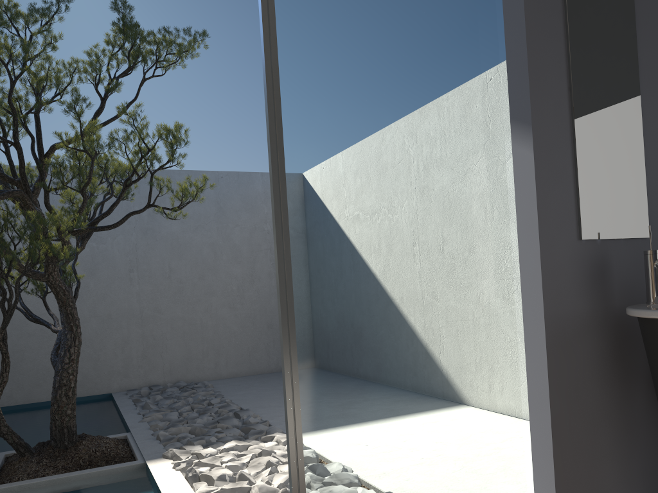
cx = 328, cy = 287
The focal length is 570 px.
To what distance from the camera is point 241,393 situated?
632cm

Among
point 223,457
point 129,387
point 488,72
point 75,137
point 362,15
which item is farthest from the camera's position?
point 129,387

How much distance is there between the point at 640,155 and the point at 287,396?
5.23 feet

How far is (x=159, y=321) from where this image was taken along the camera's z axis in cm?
717

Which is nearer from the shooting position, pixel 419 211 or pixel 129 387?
pixel 419 211

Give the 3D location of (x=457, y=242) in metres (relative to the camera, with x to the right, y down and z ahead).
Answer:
(0.43, -0.15, 1.92)

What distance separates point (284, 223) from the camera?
5.40 feet

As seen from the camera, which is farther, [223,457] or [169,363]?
[169,363]

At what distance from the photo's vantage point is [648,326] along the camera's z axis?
1737mm

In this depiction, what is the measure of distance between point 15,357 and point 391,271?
609 centimetres

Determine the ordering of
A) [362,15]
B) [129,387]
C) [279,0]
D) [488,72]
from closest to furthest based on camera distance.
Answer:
[279,0] < [362,15] < [488,72] < [129,387]

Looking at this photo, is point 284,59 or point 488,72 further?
point 488,72

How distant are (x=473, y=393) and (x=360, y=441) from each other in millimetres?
449

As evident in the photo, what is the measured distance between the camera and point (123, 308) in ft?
23.0

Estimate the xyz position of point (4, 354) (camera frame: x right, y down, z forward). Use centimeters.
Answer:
(-217, 45, 380)

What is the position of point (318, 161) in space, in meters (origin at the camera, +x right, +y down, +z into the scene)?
(-0.03, -0.38, 1.71)

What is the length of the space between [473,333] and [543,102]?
827 millimetres

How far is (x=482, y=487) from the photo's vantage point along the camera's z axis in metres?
1.93

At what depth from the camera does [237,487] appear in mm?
3105

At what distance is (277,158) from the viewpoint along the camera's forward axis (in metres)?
1.65

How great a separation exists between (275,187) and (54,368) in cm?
312

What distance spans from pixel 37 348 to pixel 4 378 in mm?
3014

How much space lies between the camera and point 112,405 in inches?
250
